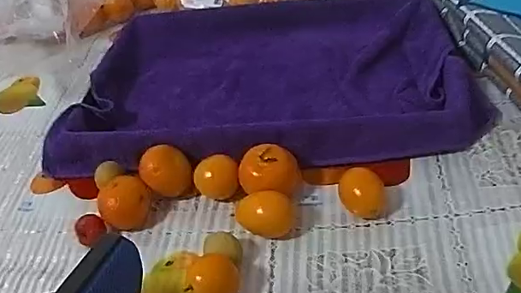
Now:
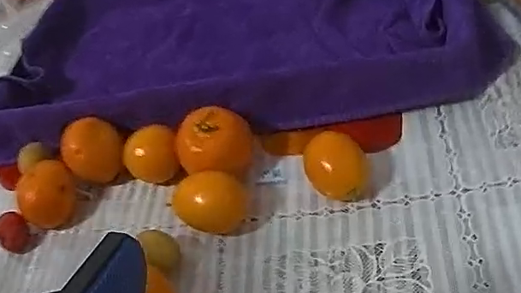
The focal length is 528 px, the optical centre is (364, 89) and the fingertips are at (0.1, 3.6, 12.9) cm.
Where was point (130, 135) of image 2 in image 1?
[199, 161]
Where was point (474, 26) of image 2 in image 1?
[467, 97]
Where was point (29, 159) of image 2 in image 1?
[107, 174]
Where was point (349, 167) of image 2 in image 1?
[374, 194]
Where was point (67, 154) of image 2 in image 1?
[144, 172]
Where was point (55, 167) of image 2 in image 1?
[134, 181]
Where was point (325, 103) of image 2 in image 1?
[352, 147]
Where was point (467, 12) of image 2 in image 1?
[462, 85]
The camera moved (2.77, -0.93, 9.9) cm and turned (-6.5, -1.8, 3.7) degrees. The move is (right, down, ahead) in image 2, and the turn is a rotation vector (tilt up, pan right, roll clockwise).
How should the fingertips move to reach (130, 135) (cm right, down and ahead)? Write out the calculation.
Match in image 1: (199, 161)
Lens distortion: too large to triangulate
Estimated depth ≈ 29.9 cm
Right of the camera ≈ -14.3 cm
Down from the camera ≈ 2.8 cm
From the fingertips = (right, down, depth) − fingertips = (-14.3, 2.8, 29.9) − (0.1, 3.6, 12.9) = (-14.4, -0.8, 17.0) cm
Between the fingers? no
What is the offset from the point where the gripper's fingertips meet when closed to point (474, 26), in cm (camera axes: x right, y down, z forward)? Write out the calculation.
Match in image 1: (467, 97)
Lens distortion: small
Without the rotation = (467, 97) rotated by (6.5, 1.8, -3.7) degrees = (483, 30)
Parallax in x = 483 − 474 = 9 px, too small to triangulate
Estimated depth ≈ 30.6 cm
Right of the camera = (x − centre x) × depth / focal length = (474 − 364) × 30.6 / 528 = 6.4 cm
Down from the camera = (y − centre y) × depth / focal length = (26 − 89) × 30.6 / 528 = -3.7 cm
From the fingertips = (right, down, depth) − fingertips = (6.4, -3.7, 30.6) − (0.1, 3.6, 12.9) = (6.3, -7.3, 17.7) cm
Between the fingers? no
